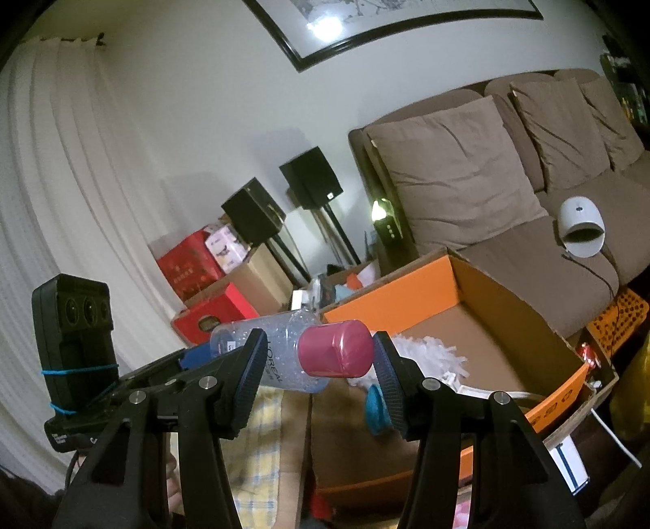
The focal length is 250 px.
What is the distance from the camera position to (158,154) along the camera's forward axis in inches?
41.74

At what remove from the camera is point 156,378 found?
0.148 meters

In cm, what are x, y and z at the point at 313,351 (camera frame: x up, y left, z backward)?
(-3.9, 0.2, -11.6)

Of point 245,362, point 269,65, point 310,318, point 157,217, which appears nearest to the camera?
point 245,362

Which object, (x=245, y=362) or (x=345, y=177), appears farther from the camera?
(x=345, y=177)

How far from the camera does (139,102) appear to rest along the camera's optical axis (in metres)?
0.896

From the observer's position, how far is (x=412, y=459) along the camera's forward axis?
0.201m

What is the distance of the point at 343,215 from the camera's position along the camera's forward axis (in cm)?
118.8

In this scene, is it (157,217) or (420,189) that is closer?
(420,189)

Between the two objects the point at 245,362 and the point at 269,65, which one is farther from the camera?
the point at 269,65

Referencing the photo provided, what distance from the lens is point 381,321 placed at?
406 mm

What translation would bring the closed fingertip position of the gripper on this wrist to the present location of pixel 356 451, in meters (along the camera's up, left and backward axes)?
(-0.181, -0.045, -0.112)

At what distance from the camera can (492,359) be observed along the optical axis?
256 mm

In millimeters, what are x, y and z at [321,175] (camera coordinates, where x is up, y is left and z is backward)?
(367, -9, -930)

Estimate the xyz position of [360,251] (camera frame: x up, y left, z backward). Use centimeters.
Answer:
(9.5, -21.2, -125.1)

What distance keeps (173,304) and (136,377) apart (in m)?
0.951

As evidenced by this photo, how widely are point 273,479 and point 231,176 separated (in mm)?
1221

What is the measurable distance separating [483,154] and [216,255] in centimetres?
107.6

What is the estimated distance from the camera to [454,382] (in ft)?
0.776

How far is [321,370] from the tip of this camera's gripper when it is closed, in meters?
0.019

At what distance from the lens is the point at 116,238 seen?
2.418 ft

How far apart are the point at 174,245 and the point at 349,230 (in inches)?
34.96

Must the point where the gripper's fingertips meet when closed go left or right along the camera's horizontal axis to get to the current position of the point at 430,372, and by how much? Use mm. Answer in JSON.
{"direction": "right", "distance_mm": 117}

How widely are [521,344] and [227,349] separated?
309 millimetres

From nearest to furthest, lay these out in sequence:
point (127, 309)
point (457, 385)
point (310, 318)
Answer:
point (310, 318) → point (457, 385) → point (127, 309)

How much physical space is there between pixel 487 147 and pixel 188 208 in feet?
4.679

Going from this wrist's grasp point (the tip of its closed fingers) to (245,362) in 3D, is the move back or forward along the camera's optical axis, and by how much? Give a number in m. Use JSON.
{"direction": "back", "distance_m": 0.039}
